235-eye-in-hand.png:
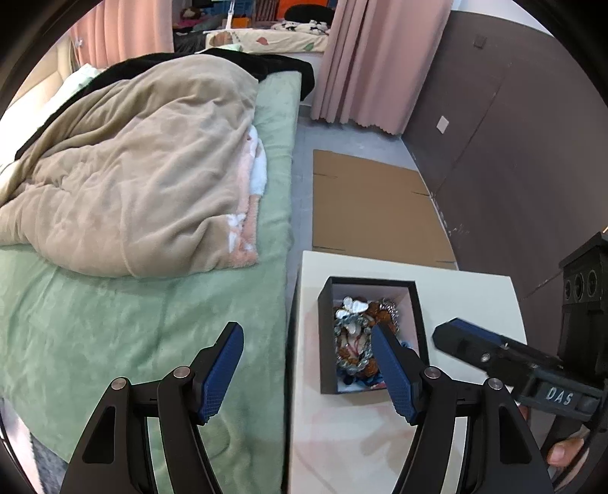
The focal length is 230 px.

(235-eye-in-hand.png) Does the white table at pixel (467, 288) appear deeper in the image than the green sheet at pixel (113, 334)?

yes

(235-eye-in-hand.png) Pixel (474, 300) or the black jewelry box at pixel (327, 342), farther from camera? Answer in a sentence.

For pixel (474, 300) versus the black jewelry box at pixel (327, 342), the deeper object is pixel (474, 300).

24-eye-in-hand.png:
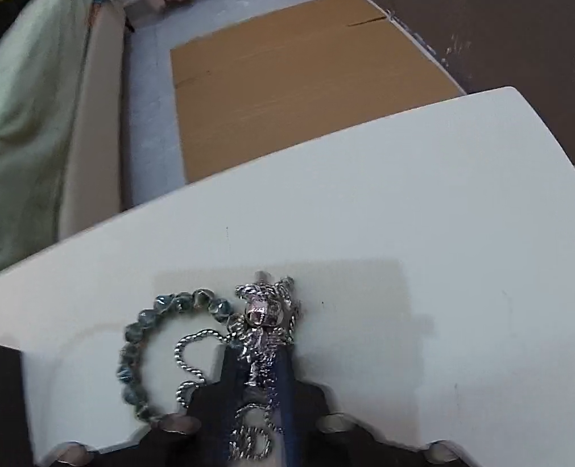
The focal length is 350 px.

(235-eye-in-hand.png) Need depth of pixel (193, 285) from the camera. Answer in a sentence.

In camera coordinates, pixel (193, 285) has a depth of 27 centimeters.

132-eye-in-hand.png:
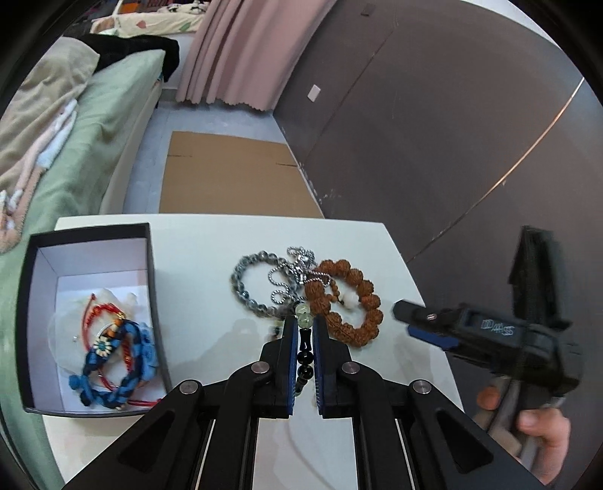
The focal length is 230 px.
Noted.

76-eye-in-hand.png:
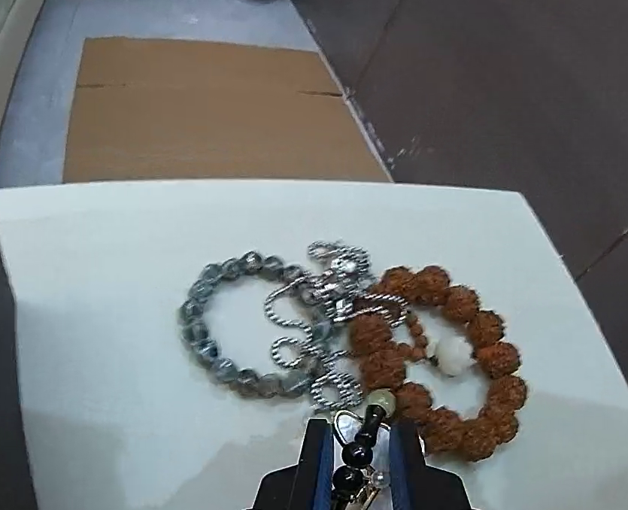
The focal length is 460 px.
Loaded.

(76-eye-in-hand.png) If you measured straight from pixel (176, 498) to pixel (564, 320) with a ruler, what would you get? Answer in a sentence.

The vector from pixel (176, 498) to pixel (564, 320) has a length of 23 centimeters.

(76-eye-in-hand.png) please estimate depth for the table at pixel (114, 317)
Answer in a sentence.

Seen from the camera, the table at pixel (114, 317) lies at a depth of 17 centimeters.

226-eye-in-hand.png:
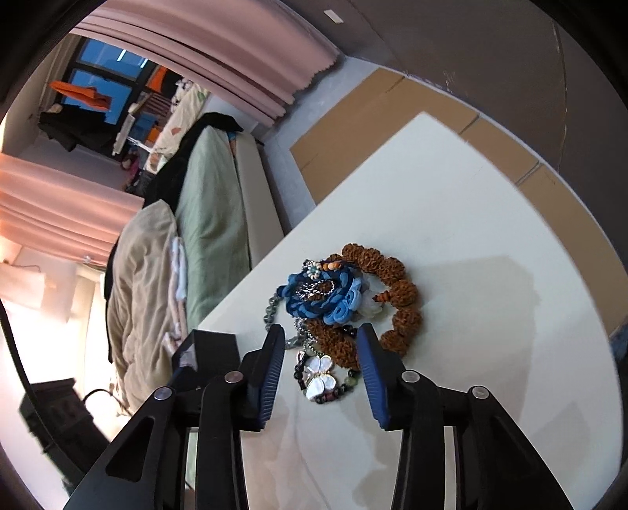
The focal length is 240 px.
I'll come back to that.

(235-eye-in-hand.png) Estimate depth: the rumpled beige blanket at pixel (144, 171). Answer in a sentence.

The depth of the rumpled beige blanket at pixel (144, 171) is 27 centimeters.

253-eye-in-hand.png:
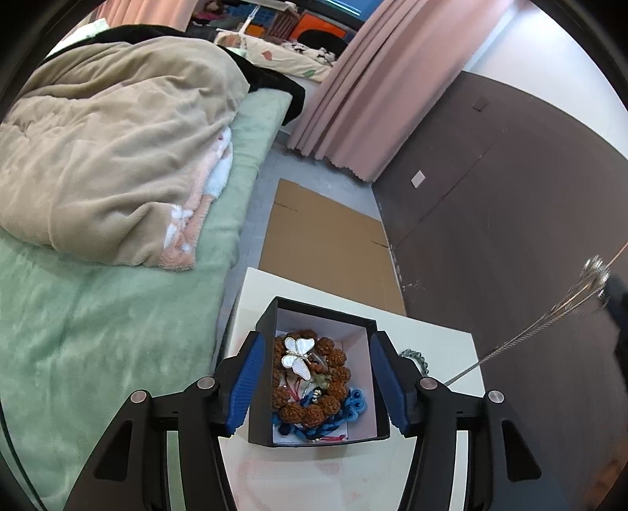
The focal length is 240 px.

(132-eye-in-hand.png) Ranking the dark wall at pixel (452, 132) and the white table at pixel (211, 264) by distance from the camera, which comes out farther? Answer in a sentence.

Between the dark wall at pixel (452, 132) and the white table at pixel (211, 264), the object deeper in the scene is the dark wall.

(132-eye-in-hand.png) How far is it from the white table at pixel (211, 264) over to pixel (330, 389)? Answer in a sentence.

The 3D distance between the white table at pixel (211, 264) and pixel (330, 389) comes to 16 centimeters.

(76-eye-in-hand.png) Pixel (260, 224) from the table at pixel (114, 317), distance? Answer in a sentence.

The straight-line distance between pixel (260, 224) and the table at pixel (114, 317) is 8 centimeters.

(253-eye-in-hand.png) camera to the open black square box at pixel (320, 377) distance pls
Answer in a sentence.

The open black square box at pixel (320, 377) sits 20 centimeters from the camera.

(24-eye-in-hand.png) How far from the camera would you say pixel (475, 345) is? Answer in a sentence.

Measured from the camera, pixel (475, 345) is 11 centimeters away.

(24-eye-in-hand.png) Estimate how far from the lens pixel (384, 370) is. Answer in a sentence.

Measured from the camera, pixel (384, 370) is 12 centimeters away.

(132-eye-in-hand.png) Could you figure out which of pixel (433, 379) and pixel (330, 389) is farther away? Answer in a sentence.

Between pixel (433, 379) and pixel (330, 389), the greater distance from the camera belongs to pixel (433, 379).

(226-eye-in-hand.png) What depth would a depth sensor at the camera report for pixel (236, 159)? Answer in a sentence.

Relative to the camera, pixel (236, 159) sits at a depth of 95 centimeters.

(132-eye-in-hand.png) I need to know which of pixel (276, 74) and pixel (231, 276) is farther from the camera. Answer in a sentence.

Of pixel (276, 74) and pixel (231, 276), the camera is farther from pixel (276, 74).

